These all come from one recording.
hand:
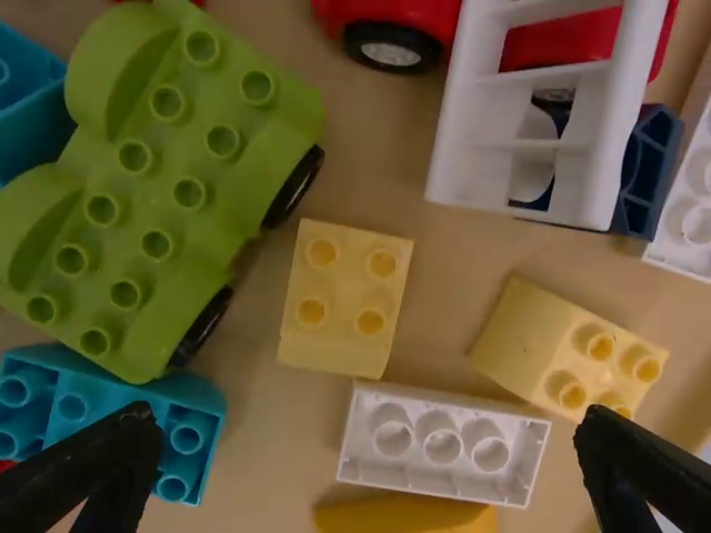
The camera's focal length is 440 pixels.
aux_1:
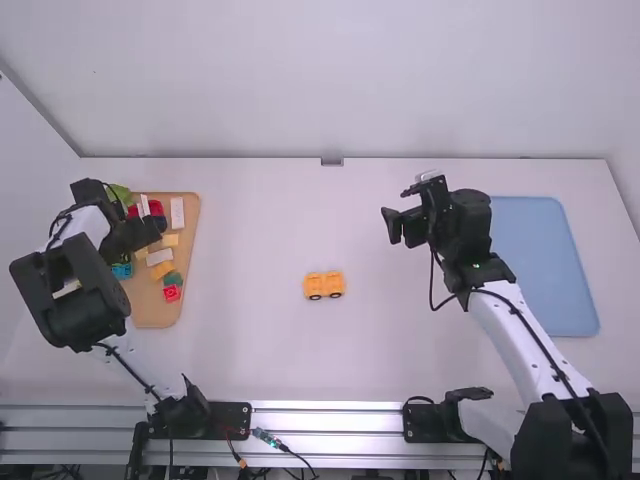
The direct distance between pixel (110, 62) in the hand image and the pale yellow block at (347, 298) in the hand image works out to 8.1 cm.
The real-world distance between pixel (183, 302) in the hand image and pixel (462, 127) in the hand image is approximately 8.4 cm.
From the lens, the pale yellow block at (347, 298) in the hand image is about 12.1 cm away.
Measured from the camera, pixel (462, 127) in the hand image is 10.7 cm away.
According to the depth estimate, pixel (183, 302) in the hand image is 11.2 cm from the camera.
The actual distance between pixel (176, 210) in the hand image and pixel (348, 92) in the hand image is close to 6.2 cm.
